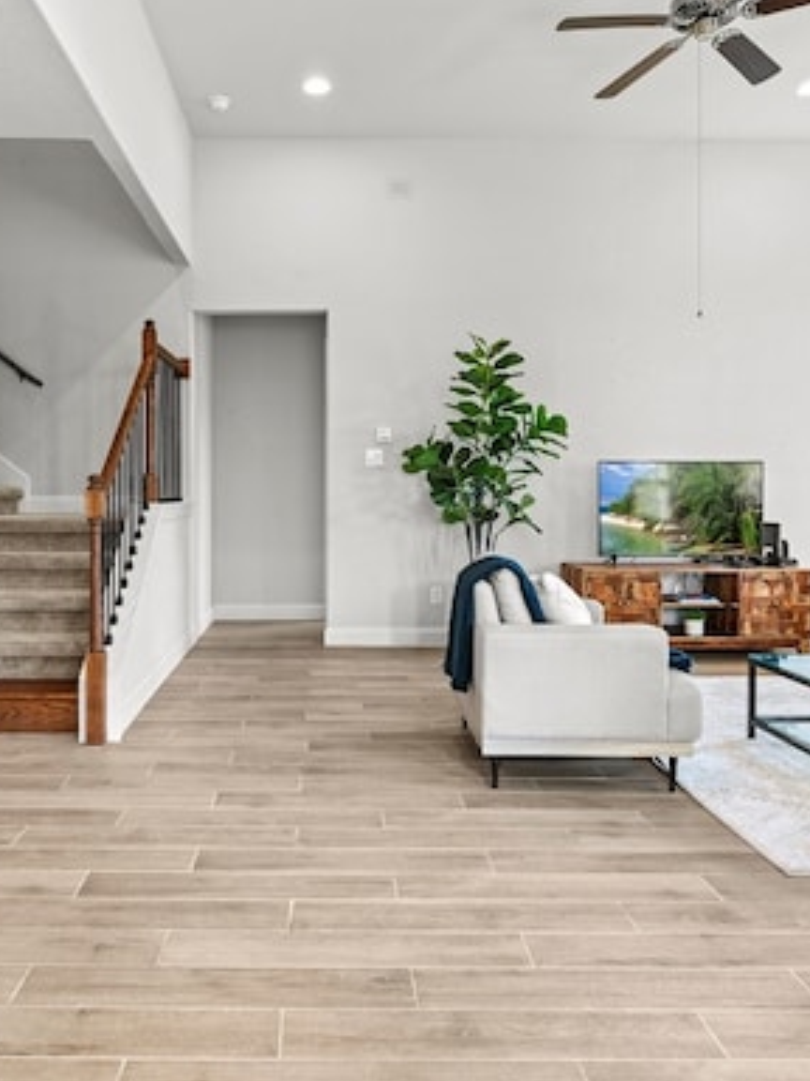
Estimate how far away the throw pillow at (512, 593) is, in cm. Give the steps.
Edge pixels: (500, 570), (518, 624)
Real size ≈ 23.0 cm
Size in pixels = √((518 - 500)² + (624 - 570)²) = 57 px
Focal length ≈ 1020 px
Distance from the camera = focal length × real size / size in pixels = 1020 × 23.0 / 57 = 411.6 cm
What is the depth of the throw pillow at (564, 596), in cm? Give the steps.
Edge pixels: (547, 571), (576, 625)
Real size ≈ 26.1 cm
Size in pixels = √((576 - 547)² + (625 - 571)²) = 61 px
Distance from the camera = focal length × real size / size in pixels = 1020 × 26.1 / 61 = 436.4 cm
